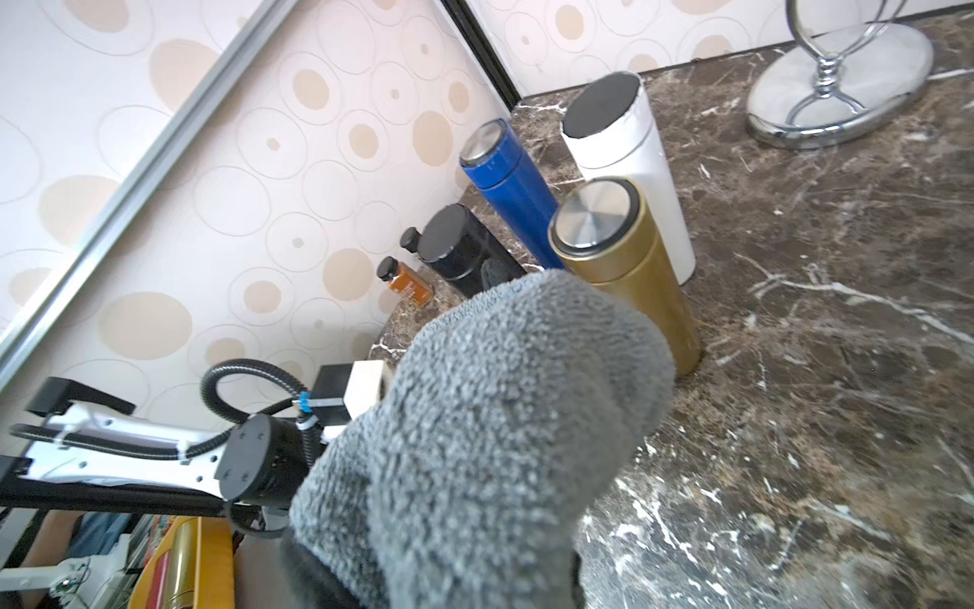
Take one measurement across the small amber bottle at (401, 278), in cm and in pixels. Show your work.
Real size: about 11.2 cm
Edge pixels: (379, 264), (430, 298)
Size in the image = sqrt((430 - 379)^2 + (298 - 264)^2) = 61 px
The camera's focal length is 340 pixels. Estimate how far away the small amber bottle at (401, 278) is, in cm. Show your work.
Depth = focal length * real size / size in the image = 340 * 11.2 / 61 = 62.4 cm
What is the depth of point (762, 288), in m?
0.339
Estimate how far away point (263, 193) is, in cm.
58.6
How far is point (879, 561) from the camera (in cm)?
22.8
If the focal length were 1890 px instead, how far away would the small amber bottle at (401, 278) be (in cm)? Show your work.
Depth = focal length * real size / size in the image = 1890 * 11.2 / 61 = 347.0 cm
